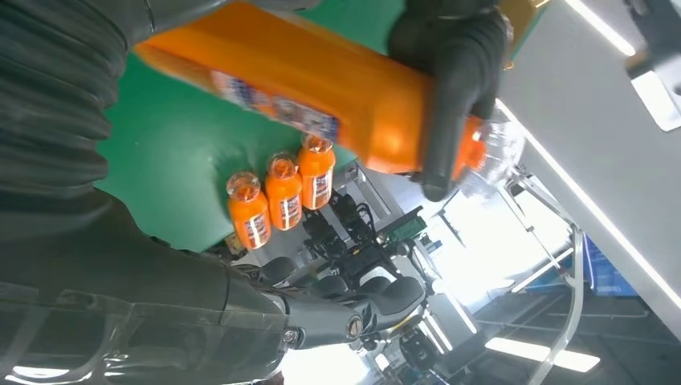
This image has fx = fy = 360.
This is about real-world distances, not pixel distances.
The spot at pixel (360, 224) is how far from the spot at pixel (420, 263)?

0.46 m

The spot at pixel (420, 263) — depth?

2.28 m

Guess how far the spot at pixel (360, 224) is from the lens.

2.30 m

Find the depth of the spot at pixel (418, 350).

2.36 m

